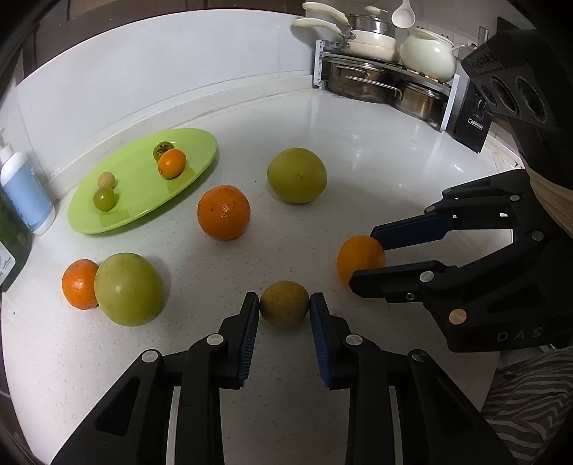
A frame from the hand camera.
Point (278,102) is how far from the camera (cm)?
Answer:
42.8
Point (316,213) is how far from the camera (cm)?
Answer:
19.1
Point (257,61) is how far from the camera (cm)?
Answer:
39.2
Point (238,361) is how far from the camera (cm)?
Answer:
6.8
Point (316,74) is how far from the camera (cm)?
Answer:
50.5
